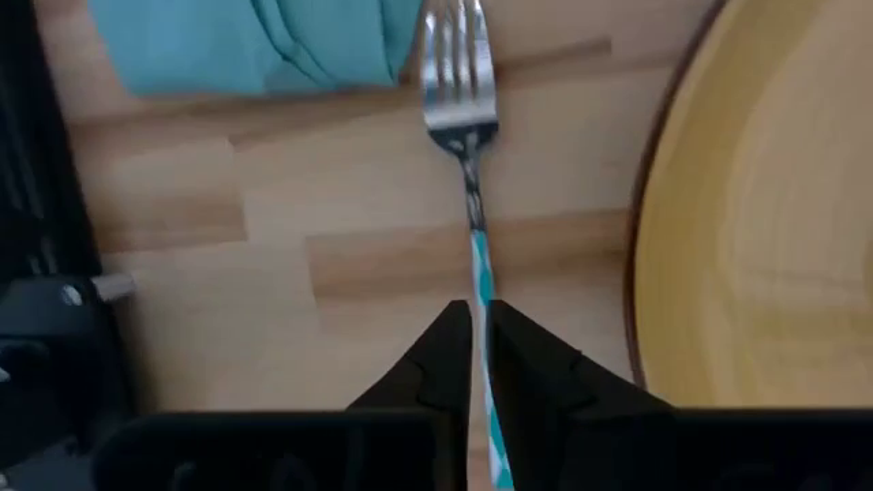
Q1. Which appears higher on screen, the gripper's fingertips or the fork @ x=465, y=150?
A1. the fork @ x=465, y=150

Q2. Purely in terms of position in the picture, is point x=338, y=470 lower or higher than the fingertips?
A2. lower

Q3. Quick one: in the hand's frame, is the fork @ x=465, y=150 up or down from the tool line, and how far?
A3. up by 0.034 metres

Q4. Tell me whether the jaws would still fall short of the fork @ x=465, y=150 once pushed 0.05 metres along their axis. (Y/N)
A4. Y

